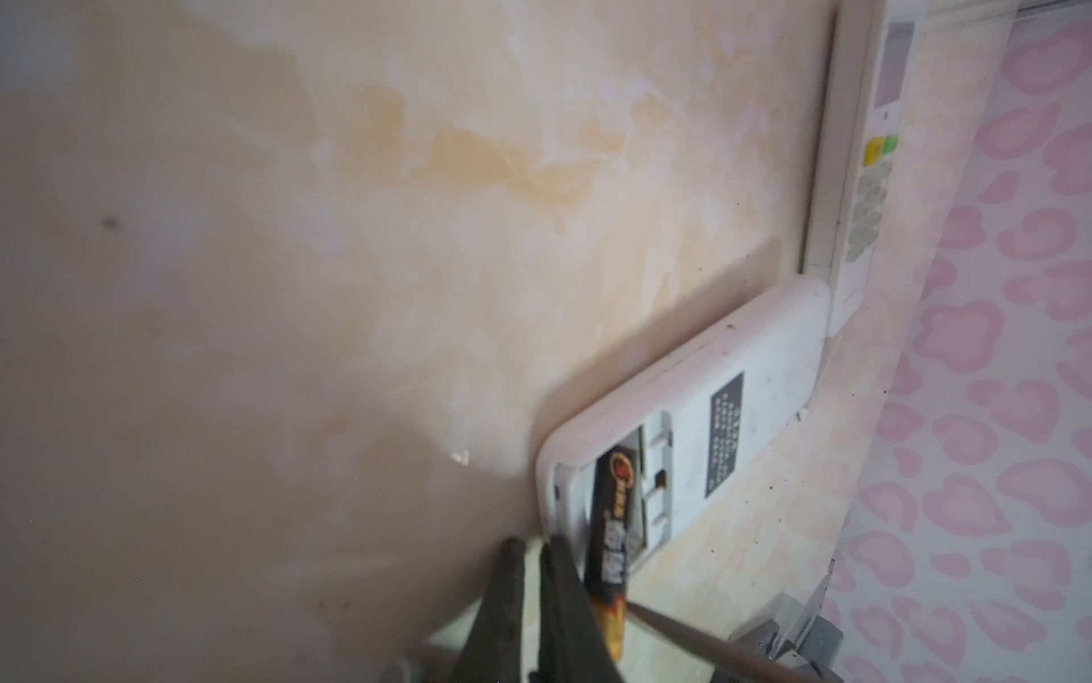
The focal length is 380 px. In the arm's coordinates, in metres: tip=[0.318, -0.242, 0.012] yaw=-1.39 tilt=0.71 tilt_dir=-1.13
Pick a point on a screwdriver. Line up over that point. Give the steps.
Screwdriver: at (680, 629)
Going straight down, the gripper lands at: (516, 549)
Error right in the picture ≈ 0.015 m
Error up in the picture ≈ -0.002 m
Picture right, in the arm's axes = (cos(yaw), sin(yaw)) = (cos(-1.39), sin(-1.39)) = (0.180, -0.984)
Picture up, in the arm's axes = (-sin(yaw), cos(yaw)) = (0.984, 0.180)
Move = error right × picture right + error up × picture up = 0.015 × (0.180, -0.984) + (-0.002) × (0.984, 0.180) = (0.001, -0.015) m
Target = tip + move = (0.318, -0.242) + (0.001, -0.015) = (0.319, -0.257) m
Distance to move = √(0.001² + (-0.015)²) = 0.015 m
Lined up to begin with (within 0.02 m)? 0.015 < 0.02, so yes
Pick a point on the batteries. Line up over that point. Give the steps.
Batteries: at (609, 533)
Going straight down, the gripper lands at: (516, 549)
Error right in the picture ≈ 0.013 m
Error up in the picture ≈ 0.011 m
Picture right, in the arm's axes = (cos(yaw), sin(yaw)) = (cos(-1.39), sin(-1.39)) = (0.180, -0.984)
Picture up, in the arm's axes = (-sin(yaw), cos(yaw)) = (0.984, 0.180)
Move = error right × picture right + error up × picture up = 0.013 × (0.180, -0.984) + 0.011 × (0.984, 0.180) = (0.013, -0.011) m
Target = tip + move = (0.318, -0.242) + (0.013, -0.011) = (0.331, -0.253) m
Distance to move = √(0.013² + (-0.011)²) = 0.017 m
Lined up to begin with (within 0.02 m)? 0.017 < 0.02, so yes
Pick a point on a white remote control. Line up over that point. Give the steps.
White remote control: at (738, 354)
Going straight down, the gripper lands at: (516, 549)
Error right in the picture ≈ 0.068 m
Error up in the picture ≈ 0.039 m
Picture right, in the arm's axes = (cos(yaw), sin(yaw)) = (cos(-1.39), sin(-1.39)) = (0.180, -0.984)
Picture up, in the arm's axes = (-sin(yaw), cos(yaw)) = (0.984, 0.180)
Move = error right × picture right + error up × picture up = 0.068 × (0.180, -0.984) + 0.039 × (0.984, 0.180) = (0.051, -0.060) m
Target = tip + move = (0.318, -0.242) + (0.051, -0.060) = (0.369, -0.302) m
Distance to move = √(0.051² + (-0.060)²) = 0.079 m
Lined up to begin with (within 0.02 m)? 0.079 ≥ 0.02, so no
